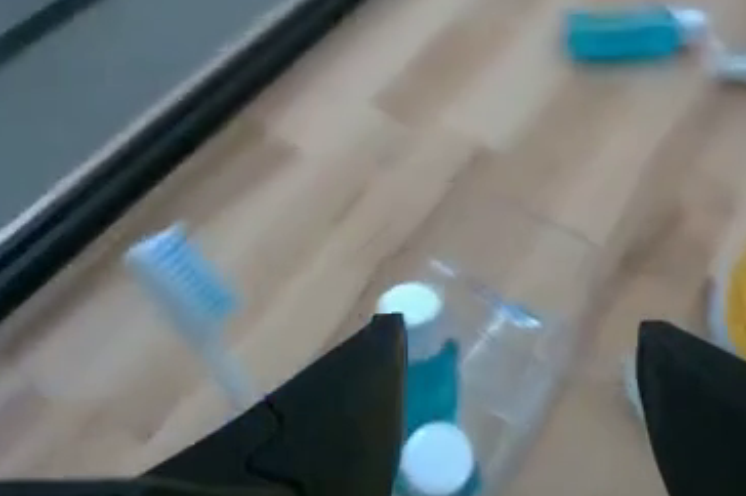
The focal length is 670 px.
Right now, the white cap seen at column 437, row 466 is 12.1 cm from the gripper tips.
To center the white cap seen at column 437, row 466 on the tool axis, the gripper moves 1.9 cm left and 9.0 cm down.
